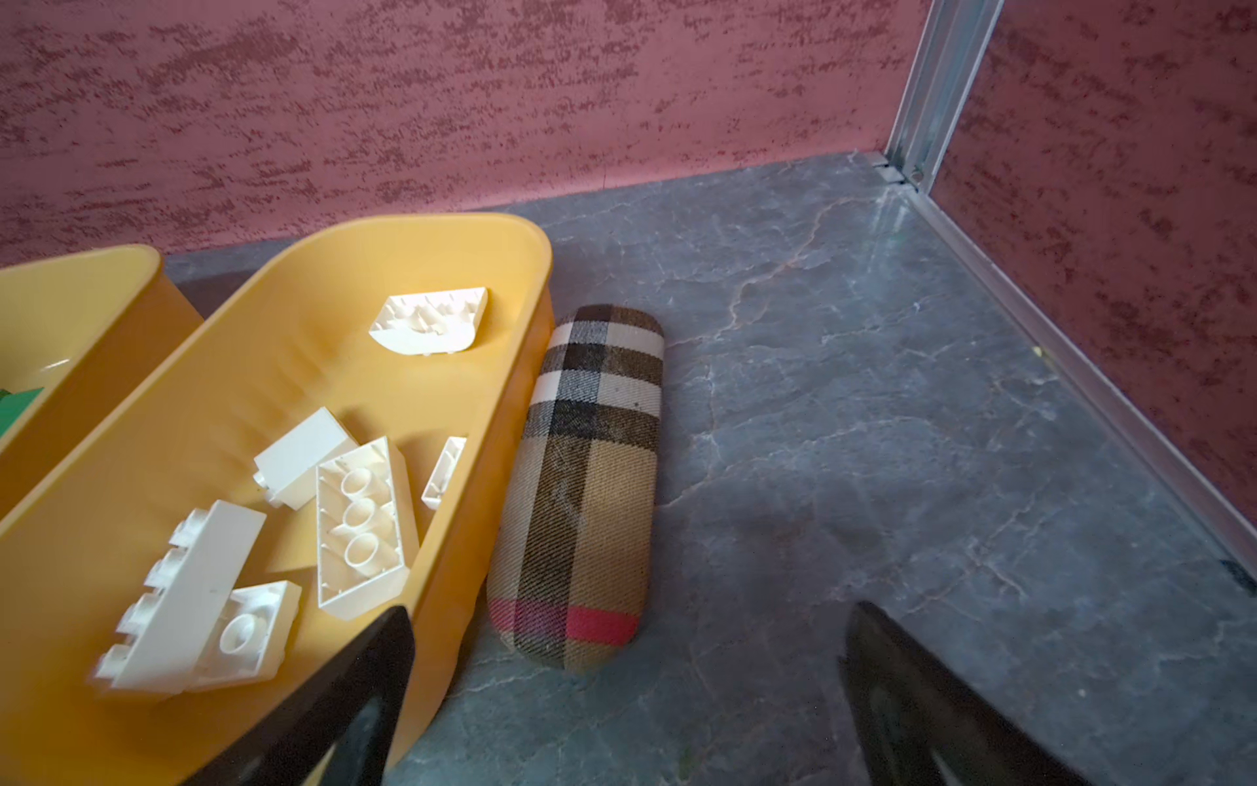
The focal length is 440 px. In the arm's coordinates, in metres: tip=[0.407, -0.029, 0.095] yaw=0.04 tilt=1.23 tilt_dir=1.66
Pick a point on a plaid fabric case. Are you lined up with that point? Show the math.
Plaid fabric case: at (593, 475)
Spot straight below the gripper: (652, 712)
Offset right in the image ~ -0.018 m
Offset up in the image ~ 0.066 m
Image right, in the arm's axes = (cos(yaw), sin(yaw)) = (cos(0.04), sin(0.04)) = (0.999, 0.040)
Image up, in the arm's axes = (-sin(yaw), cos(yaw)) = (-0.040, 0.999)
Move = offset right * image right + offset up * image up = -0.018 * (0.999, 0.040) + 0.066 * (-0.040, 0.999) = (-0.021, 0.065) m
Goal = tip + move = (0.407, -0.029) + (-0.021, 0.065) = (0.386, 0.036) m
Length of the move = sqrt((-0.021)**2 + 0.065**2) = 0.068 m
Lined up (within 0.02 m)? 0.068 >= 0.02, so no
